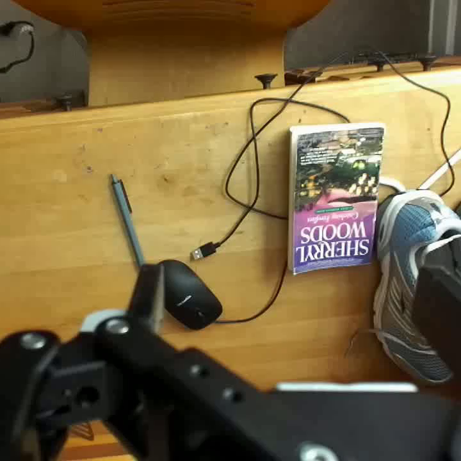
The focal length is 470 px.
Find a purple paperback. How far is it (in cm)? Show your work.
Position in the image: (335, 149)
Opposite edges: (335, 266), (337, 124)
Span in pixels = √((337 − 335)² + (266 − 124)²) = 142 px
Physical span ≈ 17.0 cm
Depth = focal length × physical span ÷ span in pixels = 470 × 17.0 ÷ 142 = 56.3 cm
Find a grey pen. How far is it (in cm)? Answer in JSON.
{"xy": [119, 189], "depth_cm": 55.3}
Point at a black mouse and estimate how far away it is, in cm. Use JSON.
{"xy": [193, 305], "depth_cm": 58.7}
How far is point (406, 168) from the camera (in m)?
0.564
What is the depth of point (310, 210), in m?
0.535
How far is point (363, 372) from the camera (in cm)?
66.6
